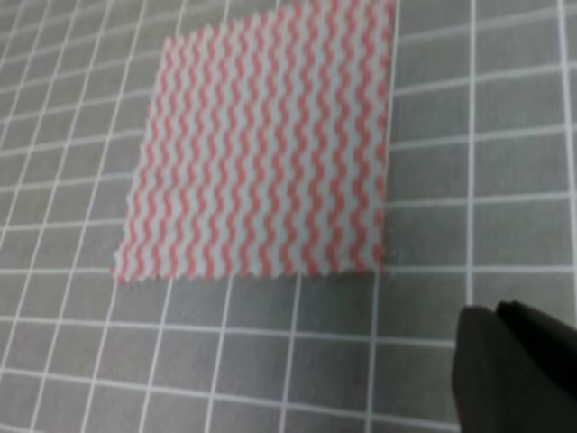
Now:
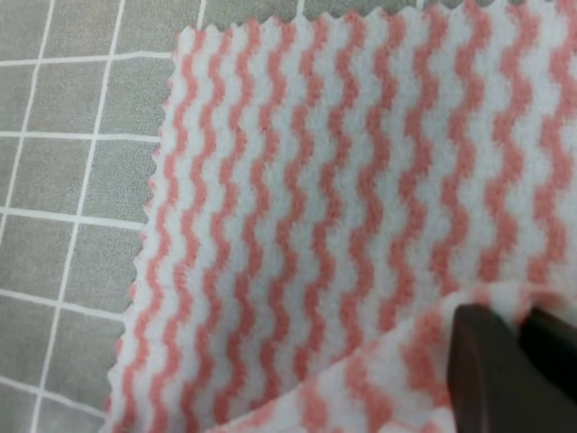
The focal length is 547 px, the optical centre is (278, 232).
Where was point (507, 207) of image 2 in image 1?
[308, 80]
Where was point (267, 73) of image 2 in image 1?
[206, 49]
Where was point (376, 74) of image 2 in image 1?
[255, 39]
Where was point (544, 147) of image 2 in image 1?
[323, 53]
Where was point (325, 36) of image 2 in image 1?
[233, 28]
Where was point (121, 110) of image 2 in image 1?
[134, 82]
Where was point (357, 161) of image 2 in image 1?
[247, 76]
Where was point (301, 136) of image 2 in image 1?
[222, 72]
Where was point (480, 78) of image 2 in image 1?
[298, 31]
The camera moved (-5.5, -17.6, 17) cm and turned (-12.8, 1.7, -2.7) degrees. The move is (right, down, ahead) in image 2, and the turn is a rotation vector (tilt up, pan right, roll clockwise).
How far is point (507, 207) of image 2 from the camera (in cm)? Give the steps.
In image 1: (308, 80)
Lens distortion: small
Corrected for the turn = (308, 80) rotated by (12.8, -1.7, 2.7) degrees = (305, -61)
Shift in y = -61 − 207 = -268 px
Pixels from centre = -61 − 232 = -293 px
Depth = (focal length × move down − pixels from centre × move ahead) ÷ shift = (547 × (-17.6) − (-293) × 17) ÷ (-268) = (-9627.2 − (-4981)) ÷ (-268) = -4646.2 ÷ (-268) = 17.3 cm
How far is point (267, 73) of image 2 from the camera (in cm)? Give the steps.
In image 1: (206, 49)
Lens distortion: small
Corrected for the turn = (206, 49) rotated by (12.8, -1.7, 2.7) degrees = (193, -106)
Shift in y = -106 − 73 = -179 px
Pixels from centre = -106 − 232 = -338 px
Depth = (focal length × move down − pixels from centre × move ahead) ÷ shift = (547 × (-17.6) − (-338) × 17) ÷ (-179) = (-9627.2 − (-5746)) ÷ (-179) = -3881.2 ÷ (-179) = 21.7 cm
